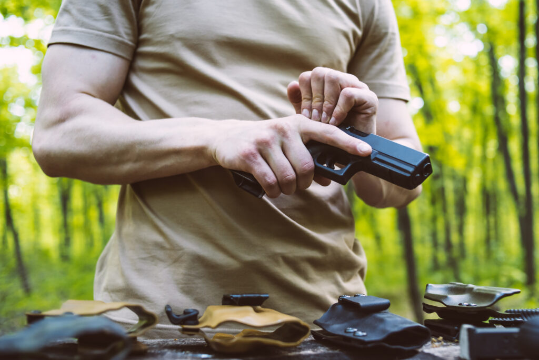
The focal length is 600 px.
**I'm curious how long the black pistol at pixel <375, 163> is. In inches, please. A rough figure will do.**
Roughly 8 in.

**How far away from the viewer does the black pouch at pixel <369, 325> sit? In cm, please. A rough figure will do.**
Roughly 54 cm.

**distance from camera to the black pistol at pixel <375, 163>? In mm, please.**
About 609 mm from the camera.

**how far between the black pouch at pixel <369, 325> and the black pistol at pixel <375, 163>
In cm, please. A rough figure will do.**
~16 cm

